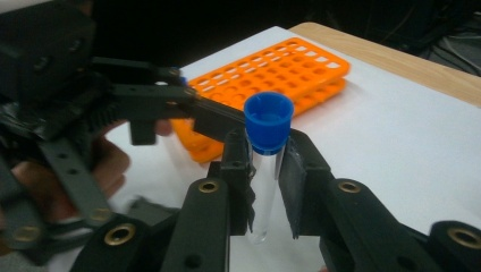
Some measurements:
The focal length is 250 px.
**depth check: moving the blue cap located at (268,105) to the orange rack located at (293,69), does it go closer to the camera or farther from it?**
farther

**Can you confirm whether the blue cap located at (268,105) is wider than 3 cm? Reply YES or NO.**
NO.

